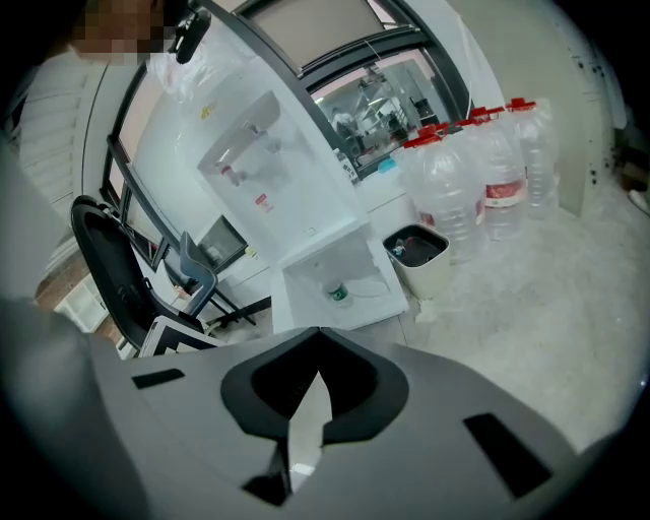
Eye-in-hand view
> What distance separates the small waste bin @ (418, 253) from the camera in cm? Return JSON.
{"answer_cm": 51.4}
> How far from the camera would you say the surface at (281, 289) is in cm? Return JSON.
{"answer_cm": 37.5}
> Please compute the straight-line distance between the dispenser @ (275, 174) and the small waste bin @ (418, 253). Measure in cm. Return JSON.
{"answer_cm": 53.3}
